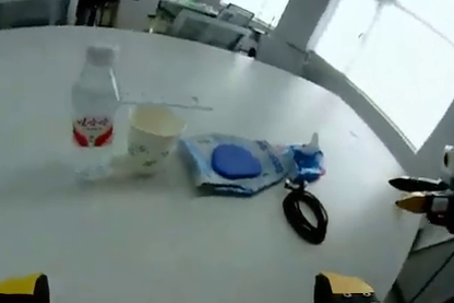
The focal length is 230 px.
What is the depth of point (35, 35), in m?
0.569
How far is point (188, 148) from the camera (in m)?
0.376
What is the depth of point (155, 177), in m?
0.332
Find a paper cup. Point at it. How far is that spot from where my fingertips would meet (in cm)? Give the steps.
Where the fingertips would meet: pixel (189, 257), depth ≈ 12.4 cm
Paper cup: pixel (155, 126), depth ≈ 30.3 cm
Ahead = object depth - fingertip depth = 30.3 - 12.4 = 17.9 cm
Right of the fingertips ≈ -4.8 cm
Down from the fingertips ≈ -10.5 cm
Distance = √(ahead² + right² + down²) = √(17.9² + (-4.8)² + (-10.5)²) = 21.3 cm
